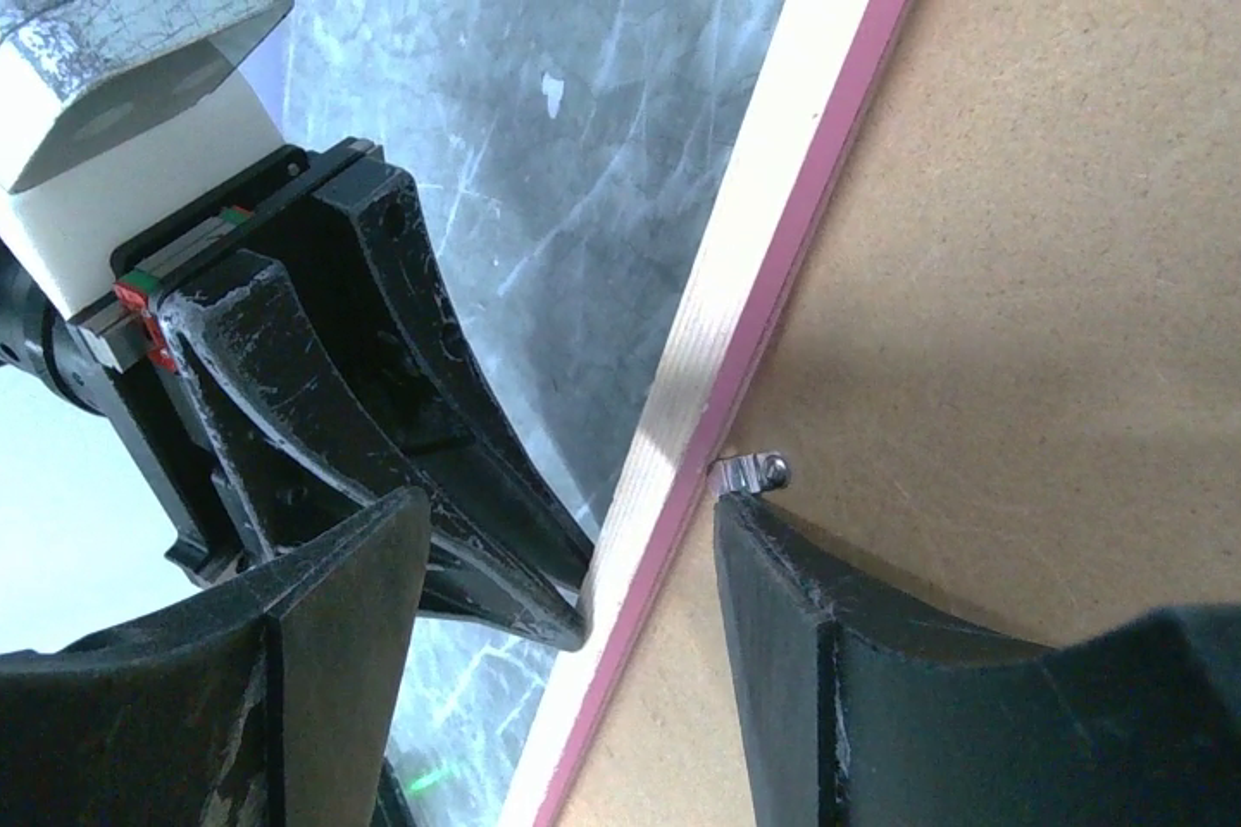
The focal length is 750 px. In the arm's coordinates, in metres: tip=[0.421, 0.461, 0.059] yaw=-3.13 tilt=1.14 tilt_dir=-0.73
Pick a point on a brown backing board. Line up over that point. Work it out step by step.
Brown backing board: pixel (1031, 397)
Going straight down, the gripper lands at: (654, 487)
Error right in the picture: about 0.069 m
Error up in the picture: about 0.030 m
Picture right, in the arm's axes = (cos(yaw), sin(yaw)) = (cos(-3.13), sin(-3.13)) = (-1.000, -0.012)
Picture up, in the arm's axes = (-sin(yaw), cos(yaw)) = (0.012, -1.000)
Move = error right * picture right + error up * picture up = 0.069 * (-1.000, -0.012) + 0.030 * (0.012, -1.000) = (-0.069, -0.031) m
Goal = tip + move = (0.421, 0.461) + (-0.069, -0.031) = (0.352, 0.430) m
Length of the move = sqrt((-0.069)^2 + (-0.031)^2) = 0.076 m
Lined up before moving (within 0.02 m)? 0.076 >= 0.02, so no
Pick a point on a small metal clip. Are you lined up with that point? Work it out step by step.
Small metal clip: pixel (752, 472)
Going straight down, the gripper lands at: (654, 487)
Error right in the picture: about 0.020 m
Error up in the picture: about 0.008 m
Picture right, in the arm's axes = (cos(yaw), sin(yaw)) = (cos(-3.13), sin(-3.13)) = (-1.000, -0.012)
Picture up, in the arm's axes = (-sin(yaw), cos(yaw)) = (0.012, -1.000)
Move = error right * picture right + error up * picture up = 0.020 * (-1.000, -0.012) + 0.008 * (0.012, -1.000) = (-0.020, -0.008) m
Goal = tip + move = (0.421, 0.461) + (-0.020, -0.008) = (0.401, 0.453) m
Length of the move = sqrt((-0.020)^2 + (-0.008)^2) = 0.022 m
Lined up (within 0.02 m)? 0.022 >= 0.02, so no
